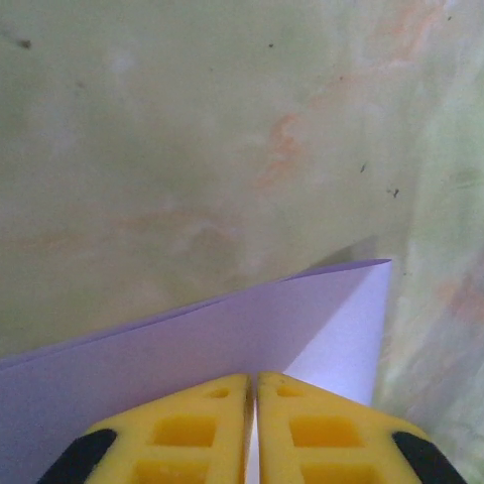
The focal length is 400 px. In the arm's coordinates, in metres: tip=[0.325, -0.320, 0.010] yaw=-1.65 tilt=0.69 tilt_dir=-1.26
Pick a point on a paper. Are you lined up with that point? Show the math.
Paper: pixel (1, 418)
Spot straight below the gripper: (251, 365)
Gap right in the picture ≈ -0.051 m
Gap up in the picture ≈ 0.010 m (as if seen from straight overhead; perspective puts the point's pixel below the landing spot)
Picture right, in the arm's axes = (cos(yaw), sin(yaw)) = (cos(-1.65), sin(-1.65)) = (-0.079, -0.997)
Picture up, in the arm's axes = (-sin(yaw), cos(yaw)) = (0.997, -0.079)
Move = gap right * picture right + gap up * picture up = -0.051 * (-0.079, -0.997) + 0.010 * (0.997, -0.079) = (0.014, 0.050) m
New position = tip + move = (0.325, -0.320) + (0.014, 0.050) = (0.339, -0.270) m
Distance to move = sqrt(0.014^2 + 0.050^2) = 0.052 m
Lined up (within 0.02 m)? 0.052 >= 0.02, so no
